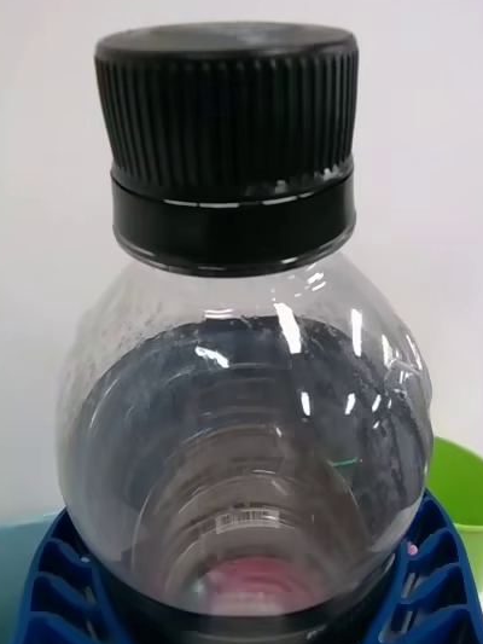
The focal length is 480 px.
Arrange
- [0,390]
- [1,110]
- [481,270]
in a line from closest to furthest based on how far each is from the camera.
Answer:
[1,110] → [0,390] → [481,270]

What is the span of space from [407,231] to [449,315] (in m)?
0.14

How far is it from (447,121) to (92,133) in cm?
31.7

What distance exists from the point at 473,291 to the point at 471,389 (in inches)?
5.64

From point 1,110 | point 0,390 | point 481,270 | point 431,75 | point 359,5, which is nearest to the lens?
point 1,110

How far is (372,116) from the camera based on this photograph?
0.36m

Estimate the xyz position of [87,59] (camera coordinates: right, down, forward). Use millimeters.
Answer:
(-77, -131, 237)

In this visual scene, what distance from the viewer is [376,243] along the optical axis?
41.1cm

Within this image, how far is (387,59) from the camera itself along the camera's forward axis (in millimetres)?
354

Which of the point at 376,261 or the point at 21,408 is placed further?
the point at 376,261

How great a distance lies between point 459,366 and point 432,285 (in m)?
0.14

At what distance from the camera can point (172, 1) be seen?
0.25 meters

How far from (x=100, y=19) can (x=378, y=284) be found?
0.30 m

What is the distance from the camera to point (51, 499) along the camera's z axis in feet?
1.00

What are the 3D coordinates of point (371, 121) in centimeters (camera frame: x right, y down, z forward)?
(10.1, -15.5, 36.4)

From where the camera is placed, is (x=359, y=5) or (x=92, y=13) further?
(x=359, y=5)

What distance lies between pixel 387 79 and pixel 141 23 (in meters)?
0.20

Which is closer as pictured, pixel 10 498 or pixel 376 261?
pixel 10 498

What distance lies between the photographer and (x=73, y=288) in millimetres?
270

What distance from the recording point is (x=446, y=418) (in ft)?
1.91

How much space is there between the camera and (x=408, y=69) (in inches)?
14.55

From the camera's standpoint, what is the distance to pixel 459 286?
0.51 m

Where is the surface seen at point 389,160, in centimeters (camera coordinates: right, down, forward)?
(12.2, -13.4, 38.8)
